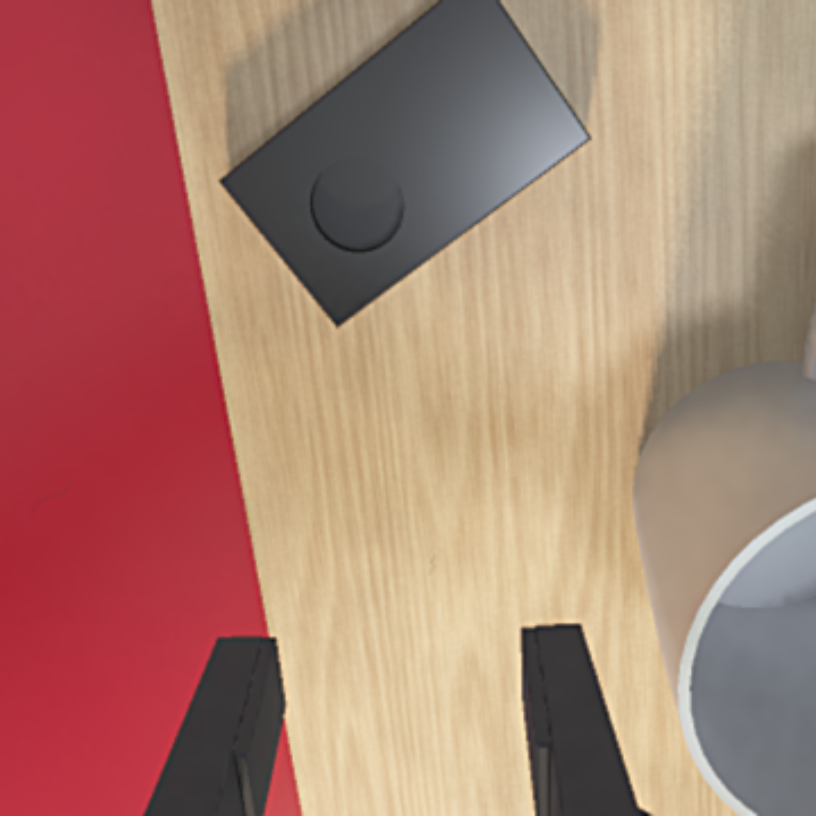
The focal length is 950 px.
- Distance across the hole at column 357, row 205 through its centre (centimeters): 1.9
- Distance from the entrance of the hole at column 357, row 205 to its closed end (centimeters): 0.4
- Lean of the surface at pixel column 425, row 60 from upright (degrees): 90
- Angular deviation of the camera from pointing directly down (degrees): 20
